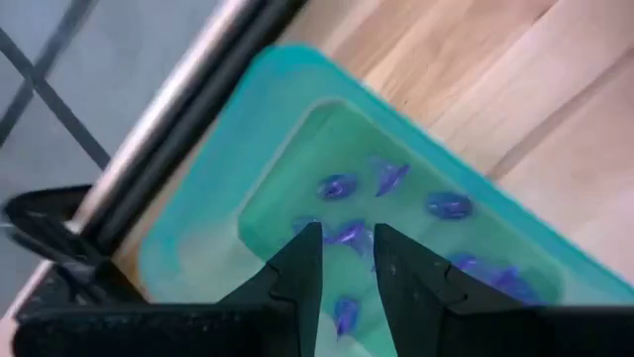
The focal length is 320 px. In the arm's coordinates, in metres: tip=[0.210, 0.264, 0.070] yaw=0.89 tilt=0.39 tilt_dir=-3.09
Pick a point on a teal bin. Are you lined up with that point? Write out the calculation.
Teal bin: pixel (198, 238)
Going straight down, the gripper lands at: (374, 207)
Error right in the image ~ -0.115 m
Error up in the image ~ -0.025 m
Image right, in the arm's axes = (cos(yaw), sin(yaw)) = (cos(0.89), sin(0.89)) = (0.629, 0.777)
Image up, in the arm's axes = (-sin(yaw), cos(yaw)) = (-0.777, 0.629)
Move = error right * image right + error up * image up = -0.115 * (0.629, 0.777) + (-0.025) * (-0.777, 0.629) = (-0.053, -0.105) m
New position = tip + move = (0.210, 0.264) + (-0.053, -0.105) = (0.157, 0.159) m
Distance to move = sqrt((-0.053)**2 + (-0.105)**2) = 0.118 m
Lined up (within 0.02 m)? 0.118 >= 0.02, so no
